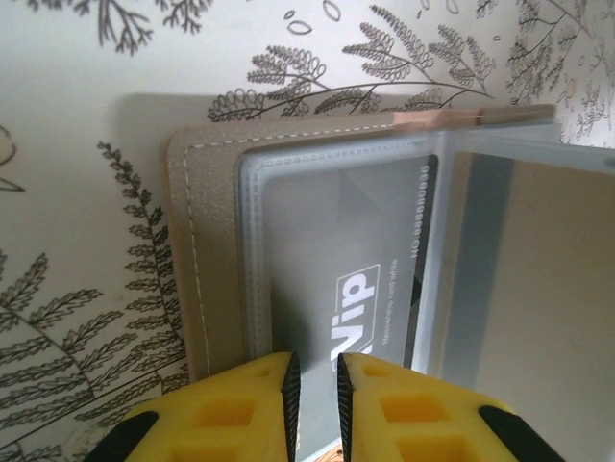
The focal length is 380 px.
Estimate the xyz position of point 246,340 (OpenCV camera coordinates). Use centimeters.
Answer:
(-1.5, 2.5, 8.5)

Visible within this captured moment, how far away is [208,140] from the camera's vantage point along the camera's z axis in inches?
2.72

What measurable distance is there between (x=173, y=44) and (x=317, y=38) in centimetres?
3.4

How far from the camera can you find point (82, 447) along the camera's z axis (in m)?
0.075

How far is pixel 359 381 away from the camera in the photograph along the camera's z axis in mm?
72

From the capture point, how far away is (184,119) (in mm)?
71

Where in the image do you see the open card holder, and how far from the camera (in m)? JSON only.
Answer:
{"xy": [207, 261], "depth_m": 0.075}

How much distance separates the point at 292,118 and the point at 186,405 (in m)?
0.059

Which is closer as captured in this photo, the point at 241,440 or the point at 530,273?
the point at 241,440

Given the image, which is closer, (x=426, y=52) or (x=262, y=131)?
(x=262, y=131)

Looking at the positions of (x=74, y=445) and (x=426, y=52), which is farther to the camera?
(x=426, y=52)

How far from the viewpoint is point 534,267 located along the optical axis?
92 millimetres

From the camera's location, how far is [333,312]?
97 millimetres

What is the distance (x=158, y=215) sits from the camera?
7.3 cm

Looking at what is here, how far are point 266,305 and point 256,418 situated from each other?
2.7 centimetres

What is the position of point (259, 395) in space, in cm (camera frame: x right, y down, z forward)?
(-0.9, 3.0, 6.9)

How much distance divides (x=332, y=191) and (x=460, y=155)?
1.81 inches

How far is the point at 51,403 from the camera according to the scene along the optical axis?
6.9 cm
